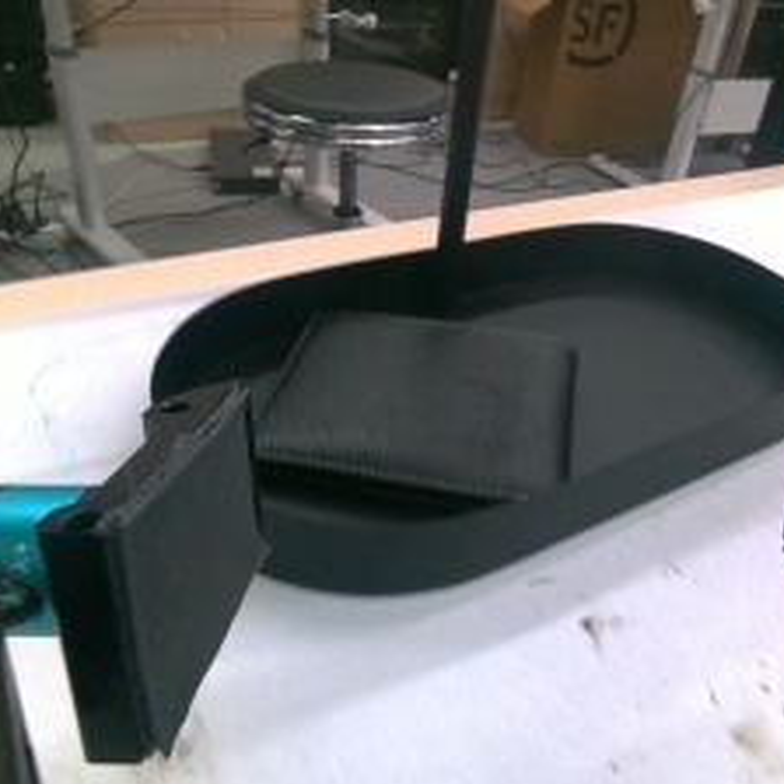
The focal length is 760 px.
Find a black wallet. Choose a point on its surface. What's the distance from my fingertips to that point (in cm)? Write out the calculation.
Where the fingertips would meet: at (523, 470), depth ≈ 11.4 cm
Black wallet: at (414, 411), depth ≈ 27.8 cm
Ahead = object depth - fingertip depth = 27.8 - 11.4 = 16.4 cm
Right of the fingertips ≈ -2.6 cm
Down from the fingertips ≈ -1.1 cm
Total distance = √(ahead² + right² + down²) = √(16.4² + (-2.6)² + (-1.1)²) = 16.6 cm
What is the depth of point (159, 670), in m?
0.075
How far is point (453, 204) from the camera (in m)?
0.328
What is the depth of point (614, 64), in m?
2.409
